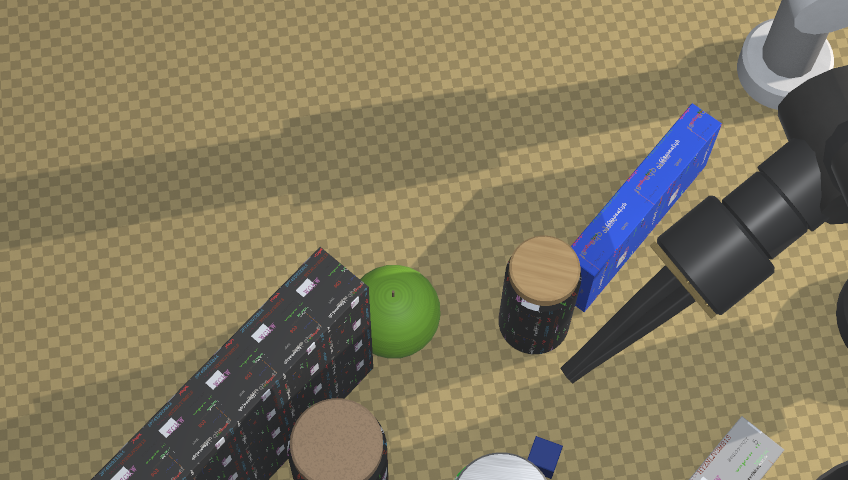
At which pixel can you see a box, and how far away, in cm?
(643,201), 143.8 cm

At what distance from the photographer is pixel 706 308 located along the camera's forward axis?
1.357 meters

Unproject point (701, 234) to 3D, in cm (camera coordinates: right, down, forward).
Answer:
(22.4, -0.4, 130.1)

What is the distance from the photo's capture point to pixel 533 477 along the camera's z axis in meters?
1.278

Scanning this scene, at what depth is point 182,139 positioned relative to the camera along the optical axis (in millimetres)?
1558

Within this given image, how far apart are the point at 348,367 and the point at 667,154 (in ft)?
1.140

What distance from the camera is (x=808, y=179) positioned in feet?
4.231

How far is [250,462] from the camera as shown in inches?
52.72

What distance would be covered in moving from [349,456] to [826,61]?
630mm

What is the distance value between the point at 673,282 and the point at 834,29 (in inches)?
12.07

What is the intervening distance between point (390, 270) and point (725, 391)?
0.325 metres

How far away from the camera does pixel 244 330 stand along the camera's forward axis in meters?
1.266

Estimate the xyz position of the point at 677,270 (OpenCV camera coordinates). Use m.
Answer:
(0.208, 0.025, 1.323)

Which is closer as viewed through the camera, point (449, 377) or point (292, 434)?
point (292, 434)

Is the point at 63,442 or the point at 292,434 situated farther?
the point at 63,442

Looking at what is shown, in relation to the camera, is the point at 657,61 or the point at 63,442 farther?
the point at 657,61

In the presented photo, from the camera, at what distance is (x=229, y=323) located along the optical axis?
58.40 inches

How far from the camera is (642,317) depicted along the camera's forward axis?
4.426ft
